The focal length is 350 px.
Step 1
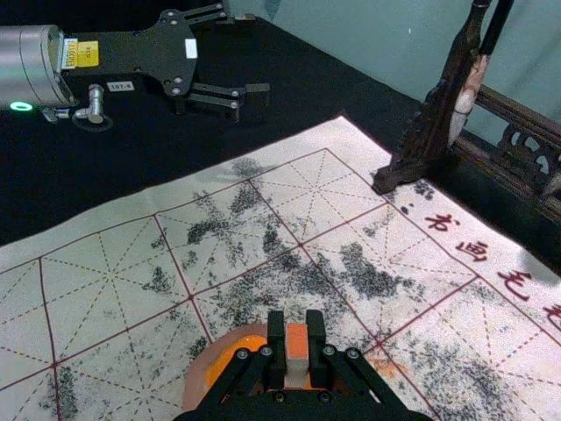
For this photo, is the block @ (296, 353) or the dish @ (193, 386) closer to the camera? block
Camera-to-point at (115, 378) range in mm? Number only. 224
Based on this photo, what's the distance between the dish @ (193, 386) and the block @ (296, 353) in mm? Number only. 98
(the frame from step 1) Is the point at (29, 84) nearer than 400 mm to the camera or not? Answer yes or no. yes
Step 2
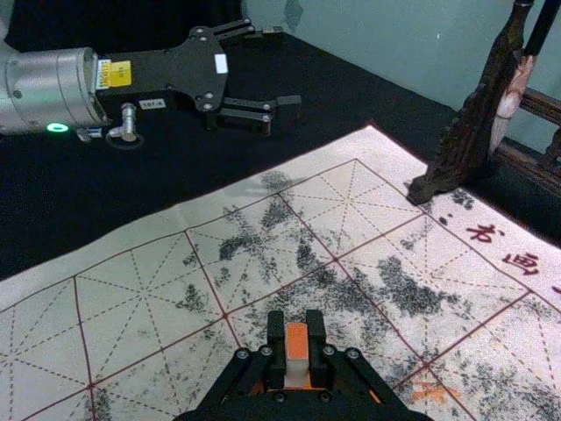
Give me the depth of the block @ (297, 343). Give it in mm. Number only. 149
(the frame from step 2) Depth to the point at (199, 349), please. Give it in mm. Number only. 240
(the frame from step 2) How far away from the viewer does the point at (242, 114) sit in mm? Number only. 243
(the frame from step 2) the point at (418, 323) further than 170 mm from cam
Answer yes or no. yes
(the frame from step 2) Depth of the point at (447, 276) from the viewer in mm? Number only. 262
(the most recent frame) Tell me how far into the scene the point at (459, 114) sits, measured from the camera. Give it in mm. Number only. 271
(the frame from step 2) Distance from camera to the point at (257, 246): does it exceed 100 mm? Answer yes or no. yes
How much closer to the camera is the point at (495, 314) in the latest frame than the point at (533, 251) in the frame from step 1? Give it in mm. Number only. 41
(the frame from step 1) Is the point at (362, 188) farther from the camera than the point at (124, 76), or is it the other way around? point at (362, 188)
